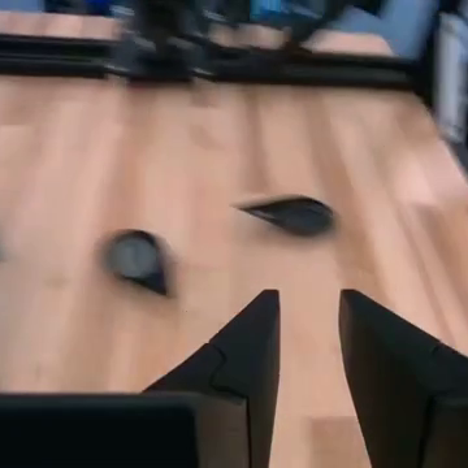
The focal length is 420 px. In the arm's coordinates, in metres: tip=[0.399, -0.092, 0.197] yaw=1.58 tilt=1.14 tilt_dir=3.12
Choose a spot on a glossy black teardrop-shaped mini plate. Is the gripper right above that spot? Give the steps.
Glossy black teardrop-shaped mini plate: at (298, 213)
Where the gripper would land: below the picture
Offset right in the picture ≈ 0.022 m
Offset up in the picture ≈ 0.237 m
Picture right, in the arm's axes = (cos(yaw), sin(yaw)) = (cos(1.58), sin(1.58)) = (-0.009, 1.000)
Picture up, in the arm's axes = (-sin(yaw), cos(yaw)) = (-1.000, -0.009)
Move = offset right × picture right + offset up × picture up = 0.022 × (-0.009, 1.000) + 0.237 × (-1.000, -0.009) = (-0.237, 0.020) m
Goal = tip + move = (0.399, -0.092) + (-0.237, 0.020) = (0.162, -0.072) m
Distance to move = √((-0.237)² + 0.020²) = 0.238 m
Lined up (within 0.02 m)? 0.238 ≥ 0.02, so no
